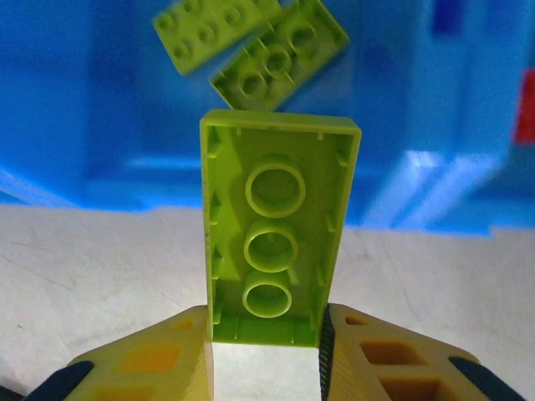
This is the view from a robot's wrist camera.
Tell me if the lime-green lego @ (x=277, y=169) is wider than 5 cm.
No.
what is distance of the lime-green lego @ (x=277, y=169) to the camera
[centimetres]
7.4
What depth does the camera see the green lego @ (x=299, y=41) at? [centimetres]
15.9
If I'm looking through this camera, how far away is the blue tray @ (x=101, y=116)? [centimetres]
16.6
